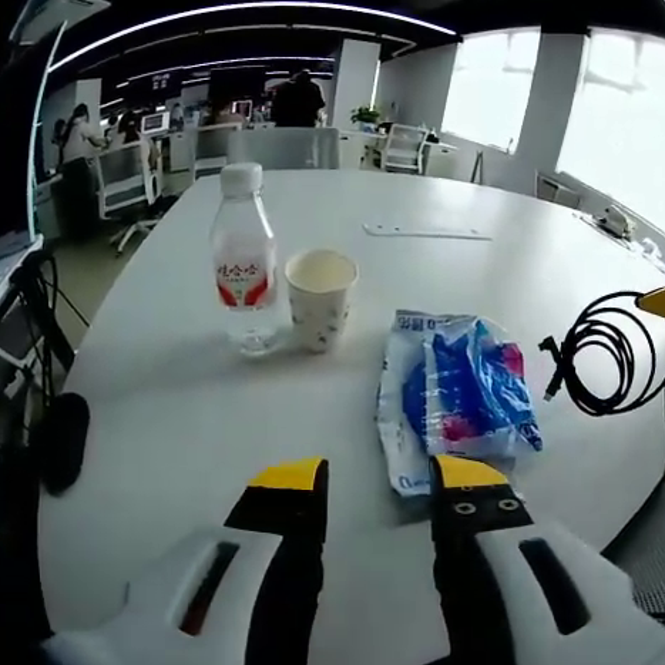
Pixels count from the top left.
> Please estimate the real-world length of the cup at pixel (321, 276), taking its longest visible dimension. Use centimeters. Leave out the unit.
9.8
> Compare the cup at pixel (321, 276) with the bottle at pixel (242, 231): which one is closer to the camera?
bottle
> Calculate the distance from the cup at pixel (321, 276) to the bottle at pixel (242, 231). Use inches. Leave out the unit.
4.1
